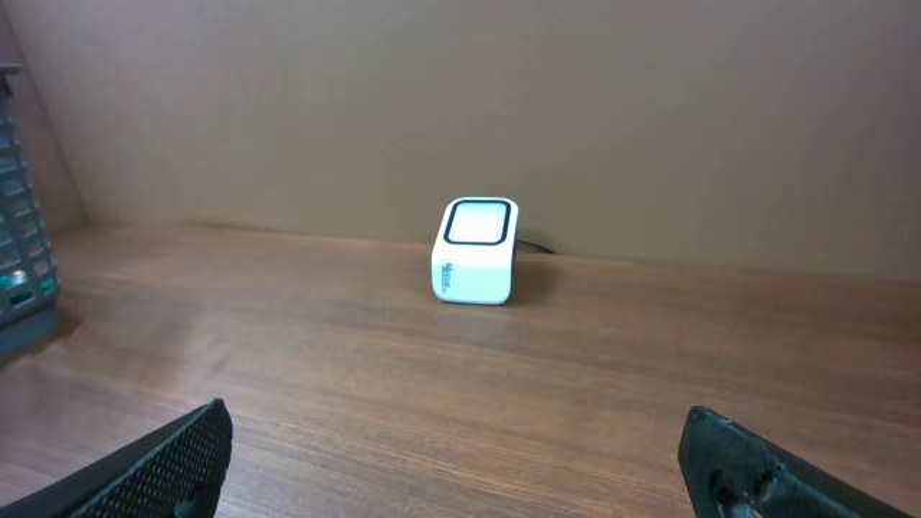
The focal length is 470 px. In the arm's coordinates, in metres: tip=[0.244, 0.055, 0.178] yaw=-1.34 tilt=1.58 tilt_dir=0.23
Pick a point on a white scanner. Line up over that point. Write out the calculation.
White scanner: pixel (478, 232)
Where the gripper would land: below the picture
Error right in the picture ≈ 0.016 m
Error up in the picture ≈ 0.431 m
Picture right, in the arm's axes = (cos(yaw), sin(yaw)) = (cos(-1.34), sin(-1.34)) = (0.229, -0.973)
Picture up, in the arm's axes = (-sin(yaw), cos(yaw)) = (0.973, 0.229)
Move = error right · picture right + error up · picture up = 0.016 · (0.229, -0.973) + 0.431 · (0.973, 0.229) = (0.423, 0.083) m
Goal = tip + move = (0.244, 0.055) + (0.423, 0.083) = (0.667, 0.138) m
Length of the move = √(0.423² + 0.083²) = 0.431 m
Already lined up (within 0.02 m)? 0.431 ≥ 0.02, so no
